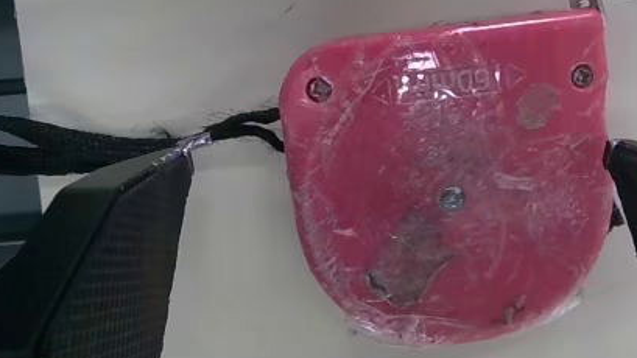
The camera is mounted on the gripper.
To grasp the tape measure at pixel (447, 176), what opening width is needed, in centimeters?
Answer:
5.3 centimeters
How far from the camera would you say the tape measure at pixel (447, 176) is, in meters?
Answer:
0.097 meters
